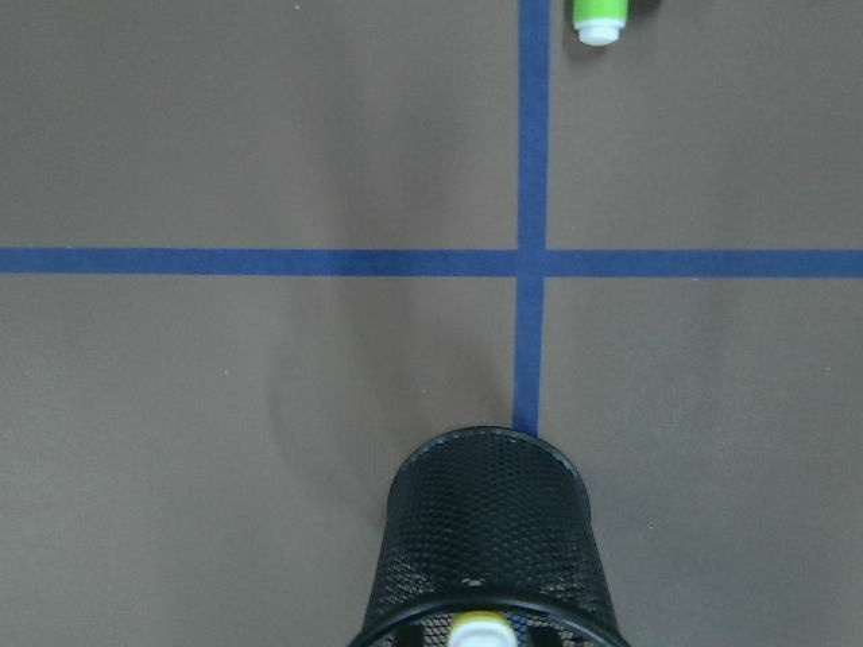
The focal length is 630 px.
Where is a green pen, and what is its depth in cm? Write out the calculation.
Pixel: (591, 20)
Opposite edges: (573, 22), (625, 22)
Apparent size = 625 - 573 = 52 px
Real size ≈ 1.5 cm
Depth = focal length * real size / apparent size = 630 * 1.5 / 52 = 18.2 cm
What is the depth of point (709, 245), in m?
0.22
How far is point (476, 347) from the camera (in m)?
0.24
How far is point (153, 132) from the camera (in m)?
0.22
